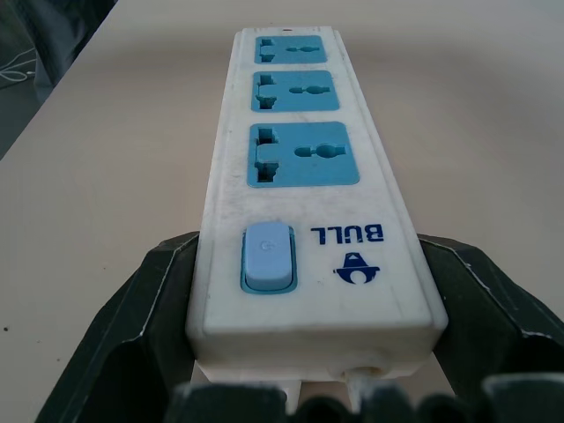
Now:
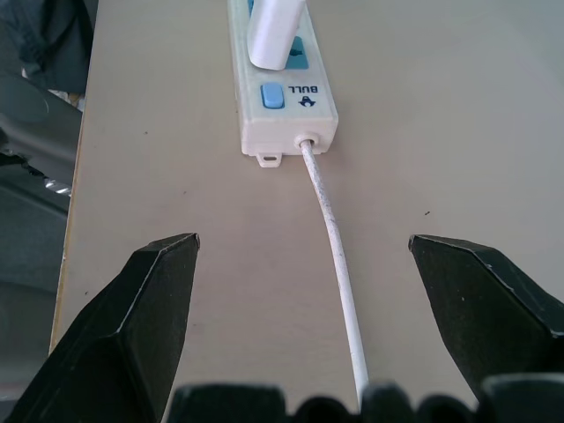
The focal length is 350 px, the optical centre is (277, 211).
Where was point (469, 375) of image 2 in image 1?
on the gripper
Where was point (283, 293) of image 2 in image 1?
out of view
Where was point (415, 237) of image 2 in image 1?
on the gripper
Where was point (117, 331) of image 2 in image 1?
on the gripper
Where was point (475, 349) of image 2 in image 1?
on the gripper
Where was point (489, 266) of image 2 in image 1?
on the gripper
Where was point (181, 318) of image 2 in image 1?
on the gripper
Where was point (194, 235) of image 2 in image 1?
on the gripper
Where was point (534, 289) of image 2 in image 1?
on the gripper
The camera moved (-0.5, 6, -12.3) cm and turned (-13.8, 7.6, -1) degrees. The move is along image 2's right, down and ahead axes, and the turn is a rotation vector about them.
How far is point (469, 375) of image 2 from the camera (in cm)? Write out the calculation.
Same point in image 1: it moves with the camera, so can't triangulate
Depth by eye ≈ 7.6 cm
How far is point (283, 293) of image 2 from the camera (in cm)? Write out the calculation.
Same point in image 1: out of view, so can't triangulate
Depth by eye ≈ 19.2 cm
